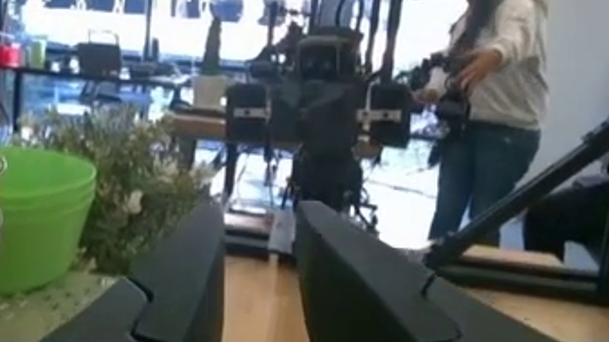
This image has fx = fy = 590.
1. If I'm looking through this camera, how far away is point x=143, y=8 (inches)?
160.3 inches.
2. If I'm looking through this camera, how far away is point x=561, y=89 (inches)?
154.1 inches.
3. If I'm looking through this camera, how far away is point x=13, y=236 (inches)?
10.6 inches.
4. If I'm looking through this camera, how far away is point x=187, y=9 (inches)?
160.3 inches.
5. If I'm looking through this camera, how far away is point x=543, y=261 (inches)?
36.7 inches.
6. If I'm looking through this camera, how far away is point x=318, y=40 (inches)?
24.4 inches.
